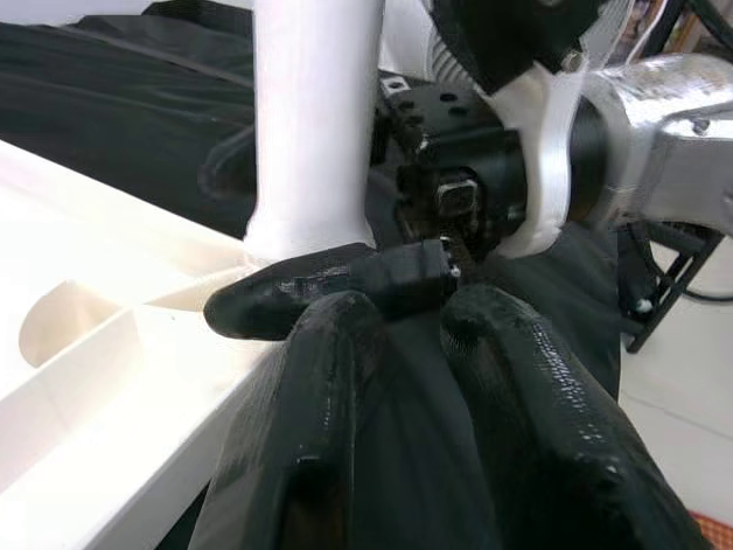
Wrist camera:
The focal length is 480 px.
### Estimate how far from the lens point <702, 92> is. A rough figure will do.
about 14 centimeters

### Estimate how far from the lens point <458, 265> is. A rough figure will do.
about 14 centimeters

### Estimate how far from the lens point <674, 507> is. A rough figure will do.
about 5 centimeters

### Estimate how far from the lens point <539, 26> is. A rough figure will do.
about 11 centimeters

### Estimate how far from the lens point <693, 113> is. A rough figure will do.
about 14 centimeters

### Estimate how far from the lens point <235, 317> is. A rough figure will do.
about 14 centimeters

